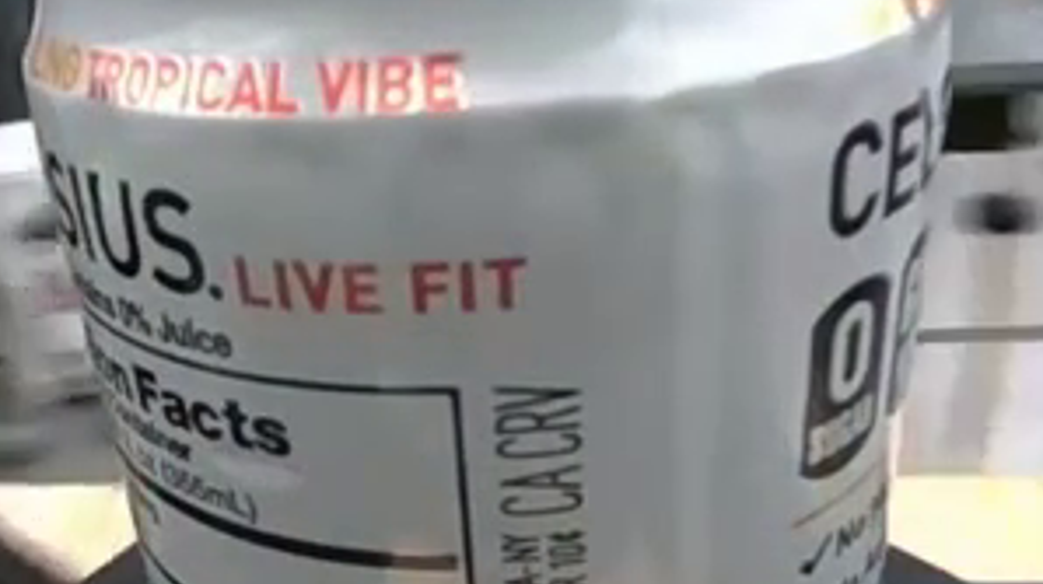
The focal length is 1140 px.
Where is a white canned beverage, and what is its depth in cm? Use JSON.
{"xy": [484, 92], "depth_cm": 4.8}
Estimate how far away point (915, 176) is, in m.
0.06
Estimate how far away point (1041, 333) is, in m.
2.41
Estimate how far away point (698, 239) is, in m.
0.05
